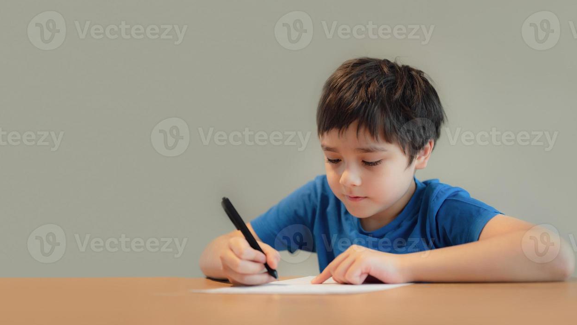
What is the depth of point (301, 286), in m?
0.841
